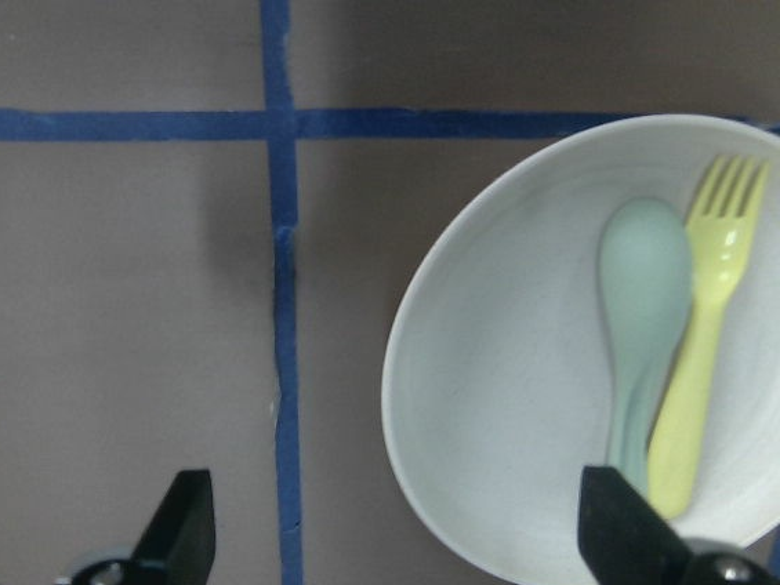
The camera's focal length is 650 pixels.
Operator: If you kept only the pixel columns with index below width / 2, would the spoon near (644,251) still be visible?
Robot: no
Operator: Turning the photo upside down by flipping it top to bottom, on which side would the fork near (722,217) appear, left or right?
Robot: right
